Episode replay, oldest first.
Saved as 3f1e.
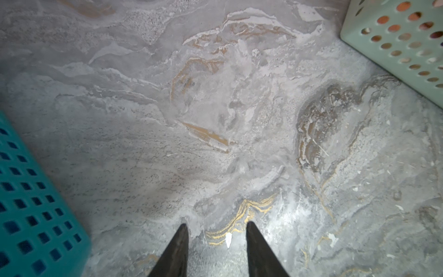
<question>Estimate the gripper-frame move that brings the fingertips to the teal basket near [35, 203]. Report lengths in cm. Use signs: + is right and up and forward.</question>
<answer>(-11.3, +1.2, +1.1)</answer>
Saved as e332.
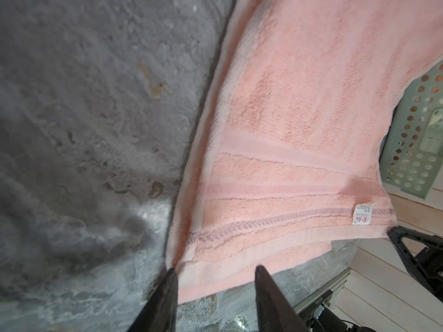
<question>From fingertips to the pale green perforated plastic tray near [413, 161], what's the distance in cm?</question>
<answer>43.9</answer>
